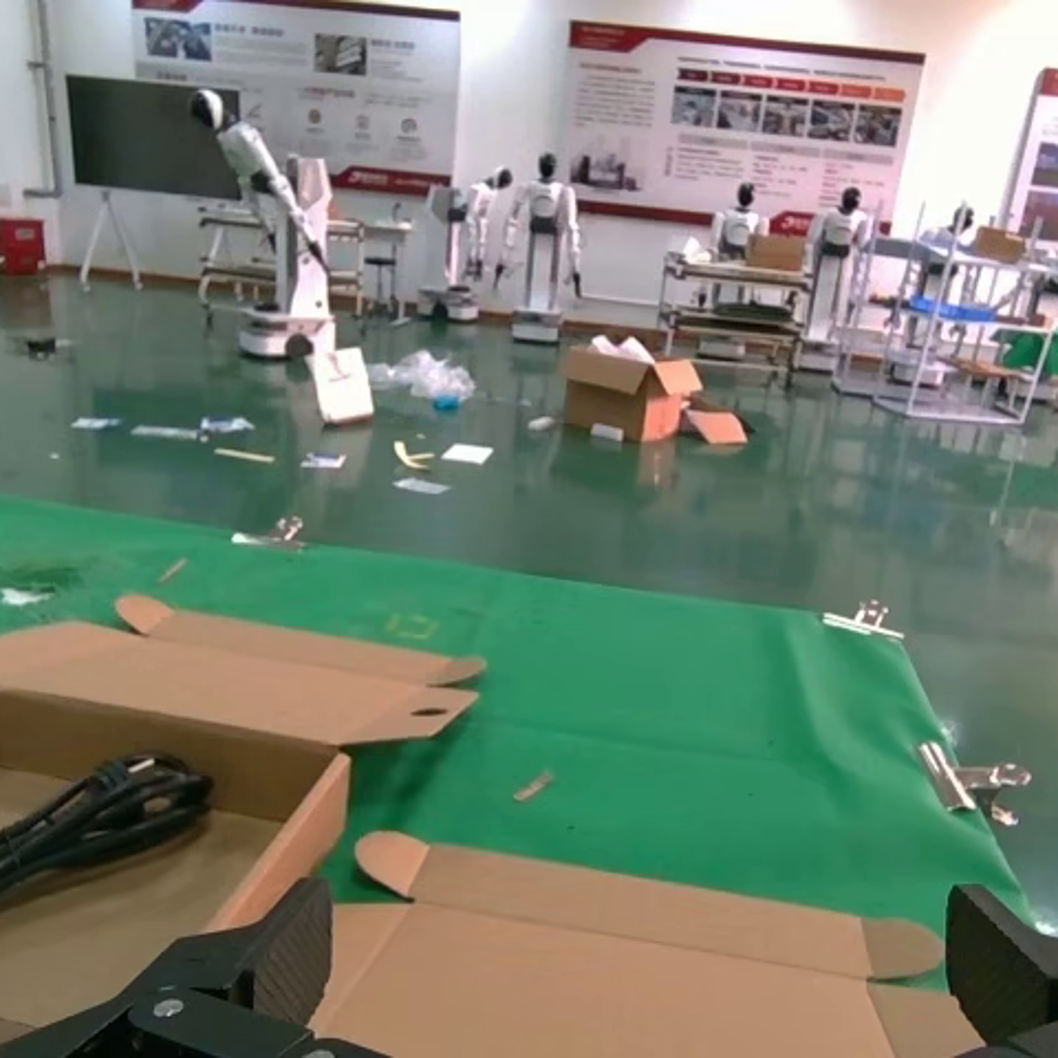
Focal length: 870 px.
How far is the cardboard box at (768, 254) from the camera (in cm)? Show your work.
Actual size ≈ 42.9 cm
Edges: (748, 254), (805, 254)
Size in pixels = 805 - 748 = 57 px
Distance = focal length * actual size / size in pixels = 870 * 42.9 / 57 = 654.8 cm
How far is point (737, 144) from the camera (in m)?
6.512
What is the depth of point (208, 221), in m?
6.788
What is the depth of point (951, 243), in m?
6.025
